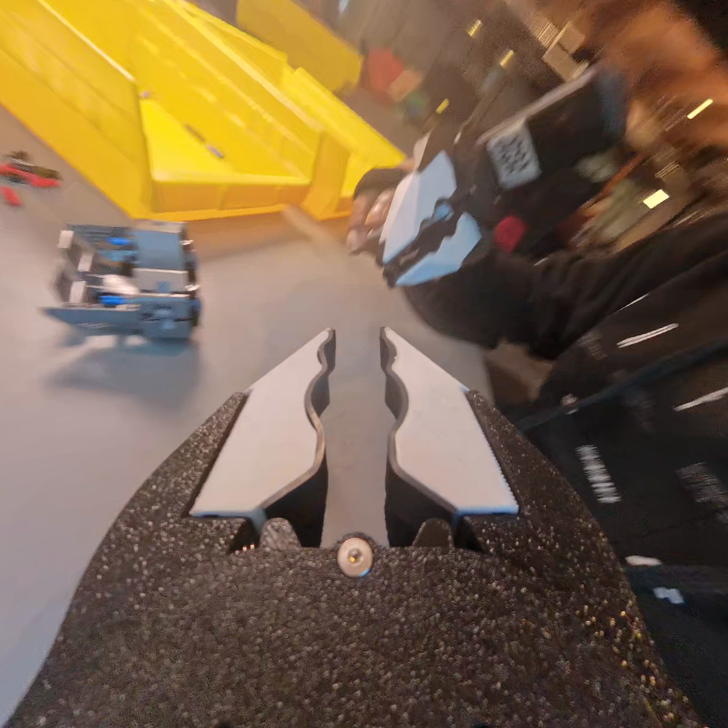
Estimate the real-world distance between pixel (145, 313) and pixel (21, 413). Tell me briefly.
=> Straight-line distance, pixel (145, 313) to pixel (21, 413): 70 millimeters.
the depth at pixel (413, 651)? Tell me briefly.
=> By my estimate, pixel (413, 651) is 42 millimeters from the camera.
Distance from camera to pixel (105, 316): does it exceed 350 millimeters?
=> No
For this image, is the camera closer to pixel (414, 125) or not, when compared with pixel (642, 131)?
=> Yes
